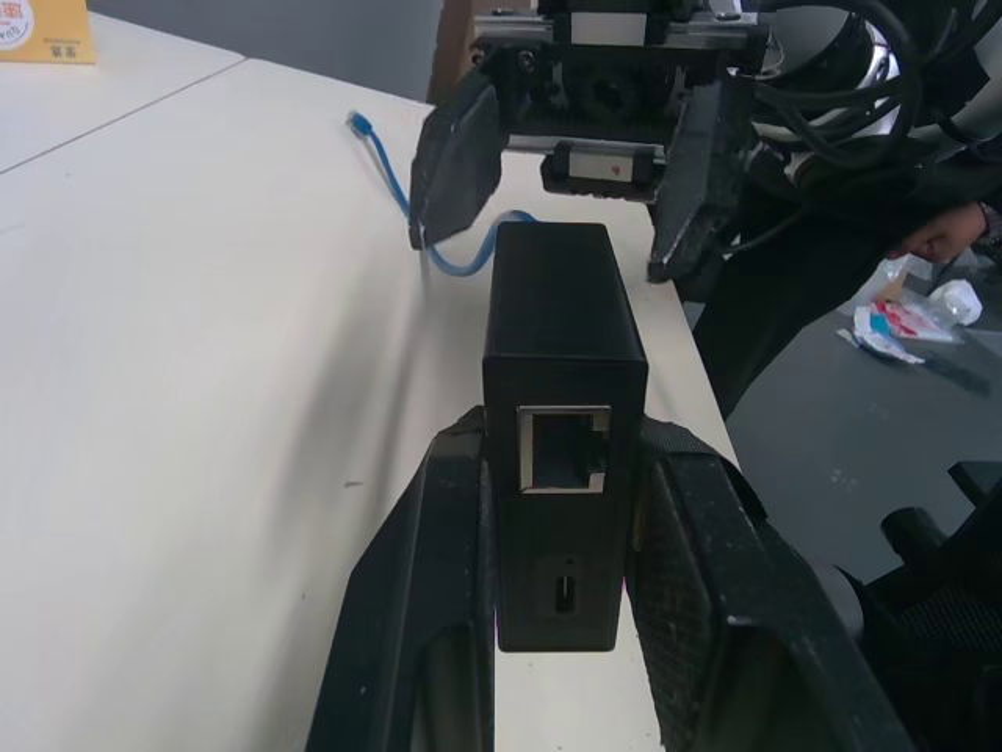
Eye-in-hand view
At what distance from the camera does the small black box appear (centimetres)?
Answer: It's about 7.9 centimeters away.
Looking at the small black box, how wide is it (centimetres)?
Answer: Maybe 1.9 centimeters.
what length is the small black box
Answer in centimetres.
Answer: I'd say 7.2 centimeters.
